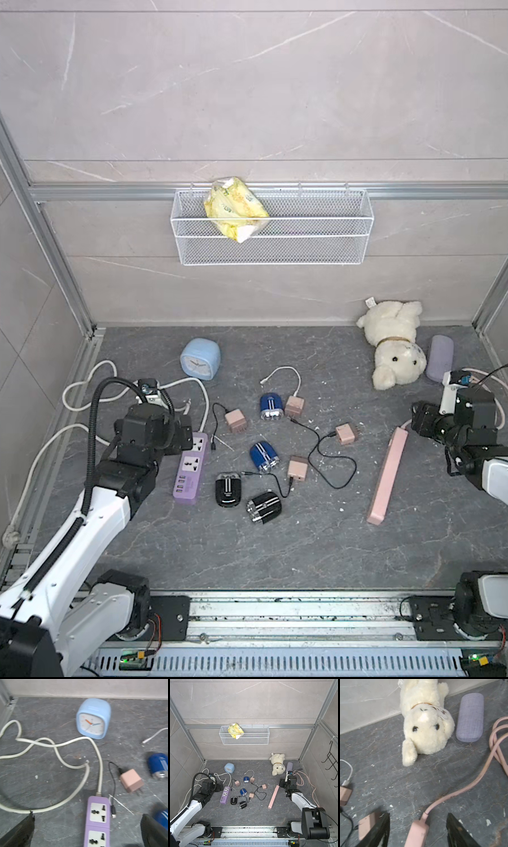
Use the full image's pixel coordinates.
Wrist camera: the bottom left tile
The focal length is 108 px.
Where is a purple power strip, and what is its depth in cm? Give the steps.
Location: (98, 829)
Opposite edges: (84, 828), (109, 829)
Size in the image = sqrt((109 - 84)^2 + (829 - 828)^2) = 25 px
Actual size: about 5.0 cm
Distance = focal length * actual size / size in the image = 108 * 5.0 / 25 = 21.6 cm
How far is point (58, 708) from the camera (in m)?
0.415
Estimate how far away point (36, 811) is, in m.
0.254
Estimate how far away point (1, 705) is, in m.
0.442
